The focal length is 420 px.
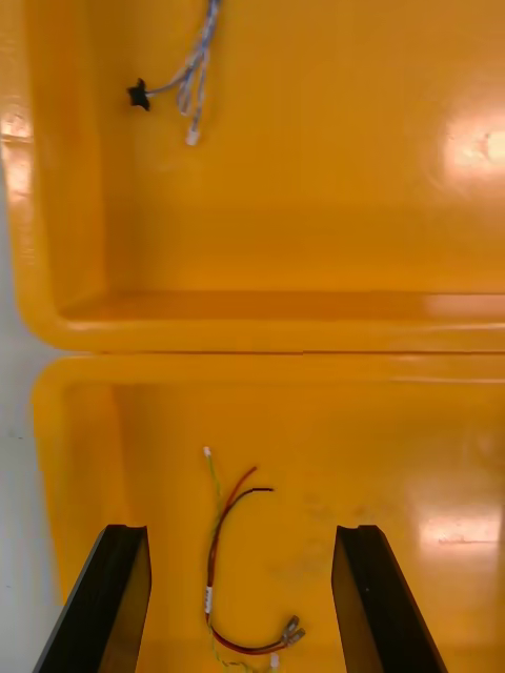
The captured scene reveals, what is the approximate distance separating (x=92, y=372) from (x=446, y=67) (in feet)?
0.81

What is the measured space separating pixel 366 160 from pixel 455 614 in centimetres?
32.5

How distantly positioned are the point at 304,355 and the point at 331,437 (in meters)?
0.10

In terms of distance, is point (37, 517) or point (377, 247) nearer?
point (377, 247)

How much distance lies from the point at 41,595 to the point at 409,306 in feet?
1.06

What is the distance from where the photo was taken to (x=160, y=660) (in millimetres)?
315

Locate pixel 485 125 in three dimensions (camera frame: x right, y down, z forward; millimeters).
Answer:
(135, -118, 229)

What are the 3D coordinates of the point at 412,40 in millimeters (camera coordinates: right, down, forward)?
(91, -159, 220)

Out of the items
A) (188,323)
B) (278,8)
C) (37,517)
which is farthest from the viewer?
(37,517)

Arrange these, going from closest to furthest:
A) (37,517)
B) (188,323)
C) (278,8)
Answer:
1. (188,323)
2. (278,8)
3. (37,517)

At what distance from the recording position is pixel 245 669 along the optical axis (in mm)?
315

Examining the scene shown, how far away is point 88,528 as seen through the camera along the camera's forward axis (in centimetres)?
22.7

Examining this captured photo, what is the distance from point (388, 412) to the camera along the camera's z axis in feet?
0.88

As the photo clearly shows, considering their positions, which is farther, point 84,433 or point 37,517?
point 37,517

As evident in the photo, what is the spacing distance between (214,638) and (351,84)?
384 mm

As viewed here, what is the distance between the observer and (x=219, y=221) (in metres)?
0.24

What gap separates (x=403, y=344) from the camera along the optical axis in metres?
0.19

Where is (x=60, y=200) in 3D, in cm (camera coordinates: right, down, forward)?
(-8.6, -6.4, 19.5)

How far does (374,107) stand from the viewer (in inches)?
8.96

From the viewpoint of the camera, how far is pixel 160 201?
9.46 inches

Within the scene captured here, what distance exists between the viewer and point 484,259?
24.6 centimetres

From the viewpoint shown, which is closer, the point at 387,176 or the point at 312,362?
the point at 312,362

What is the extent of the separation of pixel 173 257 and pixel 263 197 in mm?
63
